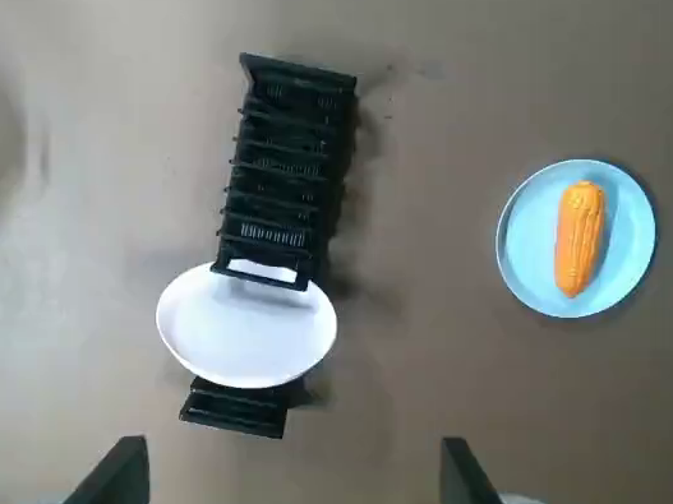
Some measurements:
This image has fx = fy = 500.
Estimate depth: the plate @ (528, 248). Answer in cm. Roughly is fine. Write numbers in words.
Sixty centimetres.
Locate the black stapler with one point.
No black stapler in view.
